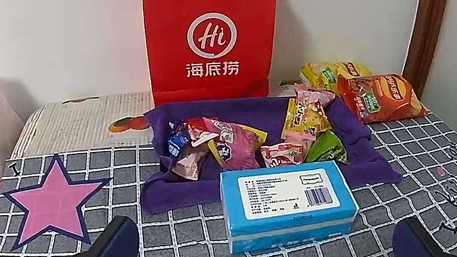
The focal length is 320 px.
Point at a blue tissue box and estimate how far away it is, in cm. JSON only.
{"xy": [287, 203], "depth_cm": 36.2}
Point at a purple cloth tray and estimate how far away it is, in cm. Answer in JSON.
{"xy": [163, 200], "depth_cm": 40.2}
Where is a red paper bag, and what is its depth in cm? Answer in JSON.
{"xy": [212, 35], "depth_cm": 51.9}
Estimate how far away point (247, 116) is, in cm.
58.1
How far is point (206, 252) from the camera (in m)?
0.358
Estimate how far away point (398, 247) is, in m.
0.104
